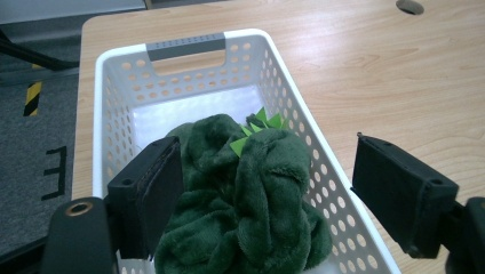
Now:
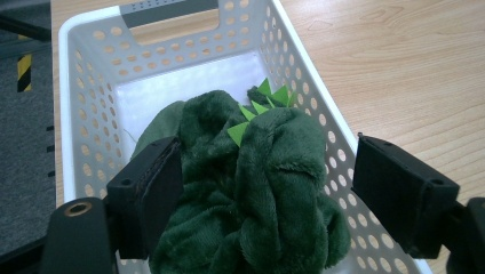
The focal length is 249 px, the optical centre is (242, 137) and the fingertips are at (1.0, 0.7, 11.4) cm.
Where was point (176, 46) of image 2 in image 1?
[188, 78]
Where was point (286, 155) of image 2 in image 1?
[277, 162]
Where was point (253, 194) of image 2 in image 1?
[249, 193]
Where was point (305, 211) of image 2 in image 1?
[292, 208]
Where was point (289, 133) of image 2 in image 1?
[280, 145]
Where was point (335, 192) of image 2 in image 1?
[320, 204]
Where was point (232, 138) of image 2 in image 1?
[234, 150]
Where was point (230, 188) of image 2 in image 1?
[230, 195]
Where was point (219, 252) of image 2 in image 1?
[218, 248]
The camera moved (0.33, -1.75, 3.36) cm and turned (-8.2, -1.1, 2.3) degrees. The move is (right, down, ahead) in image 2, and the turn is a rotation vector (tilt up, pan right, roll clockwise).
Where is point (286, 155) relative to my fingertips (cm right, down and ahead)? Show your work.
Same point in image 1: (277, 162)
Lens distortion: small
With the camera's turn undone = (277, 162) rotated by (8.2, 1.1, -2.3) degrees = (282, 125)
Disparity in y = 125 − 155 = -30 px
Pixels from centre = 125 − 137 = -12 px
Depth = (focal length × move down − pixels from centre × move ahead) ÷ disparity = (249 × (-1.75) − (-12) × 3.36) ÷ (-30) = (-435.75 − (-40.32)) ÷ (-30) = -395.43 ÷ (-30) = 13.2 cm
Right of the camera = (x − centre x) × depth ÷ focal length = (286 − 242) × 13.2 ÷ 249 = 2.3 cm
Down from the camera = (y − centre y) × depth ÷ focal length = (155 − 137) × 13.2 ÷ 249 = 1.0 cm
From the fingertips = (right, down, depth) − fingertips = (2.3, 1.0, 13.2) − (1.0, 0.7, 11.4) = (1.3, 0.3, 1.8) cm
Is that point where the fingertips would close? no
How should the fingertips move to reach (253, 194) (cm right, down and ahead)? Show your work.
Same point in image 1: (249, 193)
Lens distortion: small
With the camera's turn undone = (249, 193) rotated by (8.2, 1.1, -2.3) degrees = (255, 156)
Disparity in y = 156 − 194 = -38 px
Pixels from centre = 156 − 137 = 19 px
Depth = (focal length × move down − pixels from centre × move ahead) ÷ disparity = (249 × (-1.75) − 19 × 3.36) ÷ (-38) = (-435.75 − 63.84) ÷ (-38) = -499.59 ÷ (-38) = 13.1 cm
Right of the camera = (x − centre x) × depth ÷ focal length = (253 − 242) × 13.1 ÷ 249 = 0.6 cm
Down from the camera = (y − centre y) × depth ÷ focal length = (194 − 137) × 13.1 ÷ 249 = 3.0 cm
From the fingertips = (right, down, depth) − fingertips = (0.6, 3.0, 13.1) − (1.0, 0.7, 11.4) = (-0.4, 2.3, 1.7) cm
Is that point where the fingertips would close? no
